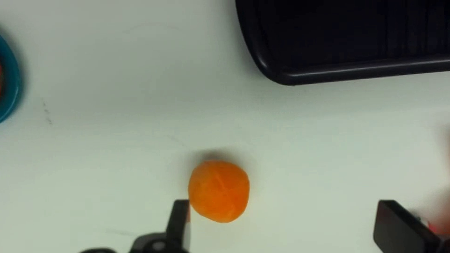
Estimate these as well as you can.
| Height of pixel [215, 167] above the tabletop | 1.1 inches |
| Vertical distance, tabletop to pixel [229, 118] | 0.0 inches |
